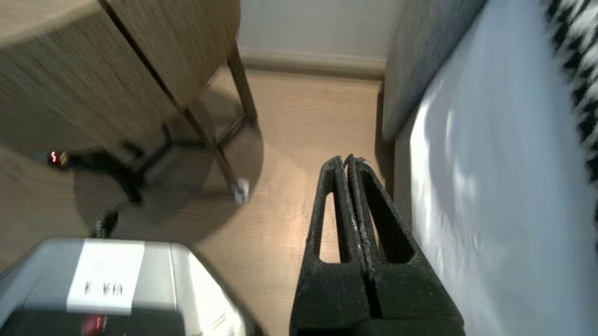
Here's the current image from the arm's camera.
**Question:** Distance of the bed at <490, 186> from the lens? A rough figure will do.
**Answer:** ~25 cm.

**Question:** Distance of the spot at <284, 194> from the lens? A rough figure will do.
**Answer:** ~84 cm.

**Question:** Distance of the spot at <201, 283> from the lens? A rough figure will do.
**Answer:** ~49 cm.

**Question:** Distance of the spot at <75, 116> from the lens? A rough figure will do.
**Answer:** ~30 cm.

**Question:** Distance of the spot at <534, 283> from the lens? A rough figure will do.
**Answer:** ~19 cm.

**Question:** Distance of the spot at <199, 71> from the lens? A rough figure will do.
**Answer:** ~37 cm.

